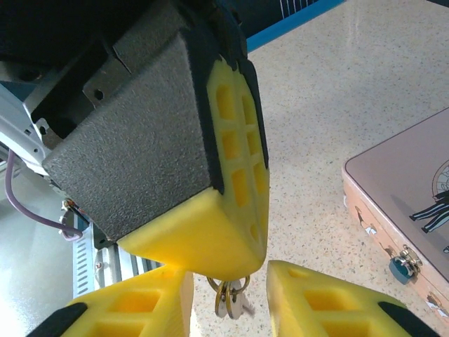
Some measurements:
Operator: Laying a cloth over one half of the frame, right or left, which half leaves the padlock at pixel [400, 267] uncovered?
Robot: left
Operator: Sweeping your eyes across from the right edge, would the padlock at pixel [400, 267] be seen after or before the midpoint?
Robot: before
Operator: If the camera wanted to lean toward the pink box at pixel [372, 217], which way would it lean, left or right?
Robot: right
